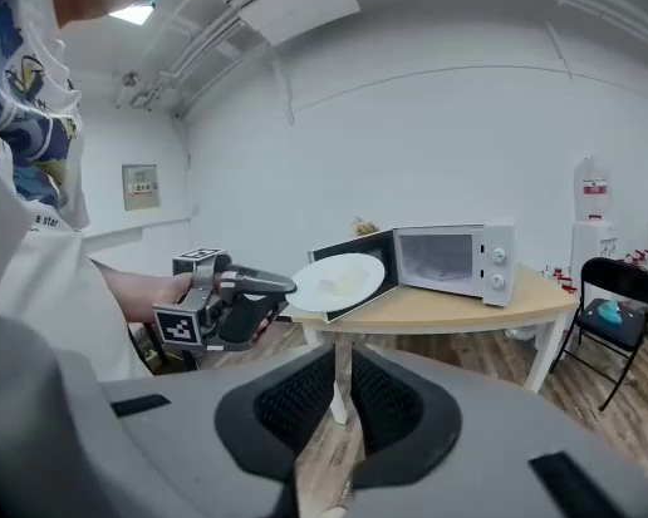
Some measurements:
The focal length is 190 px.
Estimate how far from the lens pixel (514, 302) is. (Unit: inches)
About 16.2 inches from the camera.
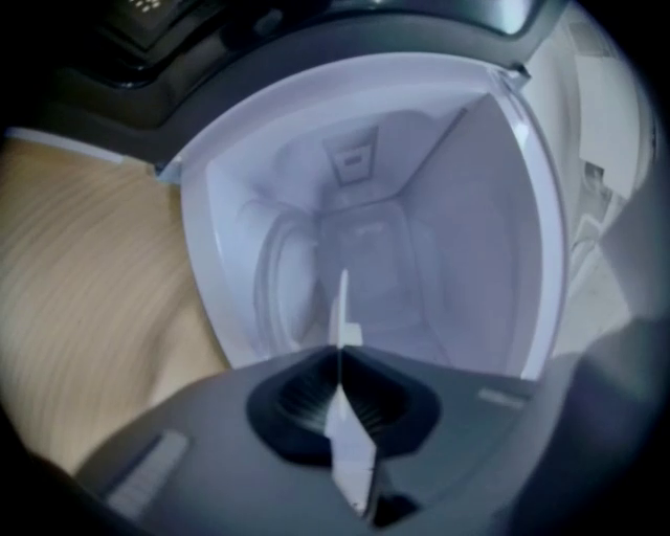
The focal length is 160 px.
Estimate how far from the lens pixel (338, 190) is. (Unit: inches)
About 9.8 inches from the camera.
